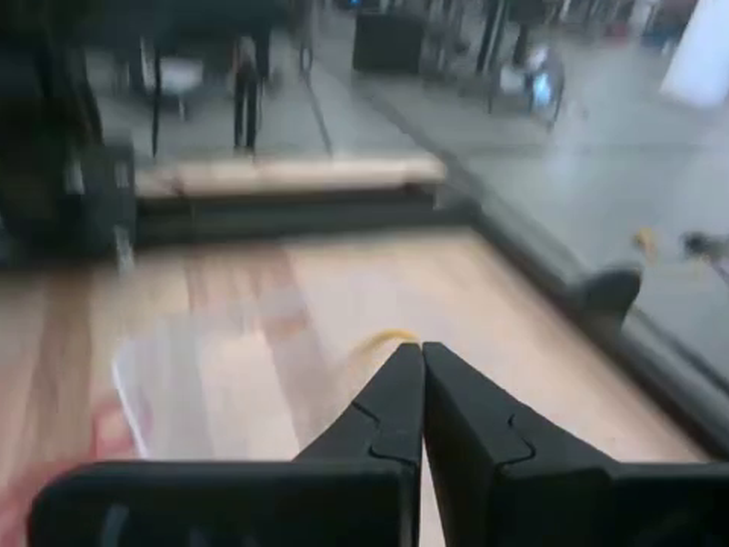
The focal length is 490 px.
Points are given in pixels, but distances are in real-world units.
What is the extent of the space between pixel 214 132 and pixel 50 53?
2.569 m

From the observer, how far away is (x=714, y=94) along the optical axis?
13.966ft

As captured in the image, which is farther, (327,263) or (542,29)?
(542,29)

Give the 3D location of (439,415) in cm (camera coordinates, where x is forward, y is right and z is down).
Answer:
(8.4, 1.3, 2.4)

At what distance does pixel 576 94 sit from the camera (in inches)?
174.38

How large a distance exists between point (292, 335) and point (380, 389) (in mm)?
257

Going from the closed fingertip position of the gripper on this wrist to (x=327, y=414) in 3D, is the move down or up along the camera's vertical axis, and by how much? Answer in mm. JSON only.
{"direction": "down", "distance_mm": 60}

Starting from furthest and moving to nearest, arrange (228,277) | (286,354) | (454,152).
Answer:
(454,152) > (228,277) > (286,354)

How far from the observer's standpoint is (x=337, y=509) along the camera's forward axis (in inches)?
1.44

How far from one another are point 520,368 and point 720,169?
13.312 feet

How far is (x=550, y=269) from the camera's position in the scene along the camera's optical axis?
1.341 feet

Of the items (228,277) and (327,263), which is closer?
(228,277)

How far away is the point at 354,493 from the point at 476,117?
409.1 cm

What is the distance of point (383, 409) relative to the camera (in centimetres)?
7.3

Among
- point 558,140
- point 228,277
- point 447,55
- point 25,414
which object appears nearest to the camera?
point 25,414

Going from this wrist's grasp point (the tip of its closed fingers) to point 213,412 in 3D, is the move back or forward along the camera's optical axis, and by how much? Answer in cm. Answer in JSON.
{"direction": "forward", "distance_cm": 16.3}

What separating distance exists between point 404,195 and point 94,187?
277 millimetres

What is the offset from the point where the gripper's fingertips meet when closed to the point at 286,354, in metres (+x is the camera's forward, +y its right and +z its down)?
(0.207, -0.062, 0.032)

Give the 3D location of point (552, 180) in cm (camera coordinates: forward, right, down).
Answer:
(299.3, 114.5, -57.0)

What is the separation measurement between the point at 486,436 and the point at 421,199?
0.445 metres

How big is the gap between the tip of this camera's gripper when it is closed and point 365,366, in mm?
210

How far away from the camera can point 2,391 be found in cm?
26.6

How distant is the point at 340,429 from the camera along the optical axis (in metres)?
0.067

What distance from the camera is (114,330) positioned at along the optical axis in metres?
0.314

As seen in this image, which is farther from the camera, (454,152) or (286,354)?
(454,152)

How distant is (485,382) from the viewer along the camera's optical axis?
0.084 meters

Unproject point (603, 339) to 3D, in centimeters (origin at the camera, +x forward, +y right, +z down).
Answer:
(35.2, 17.3, 4.8)
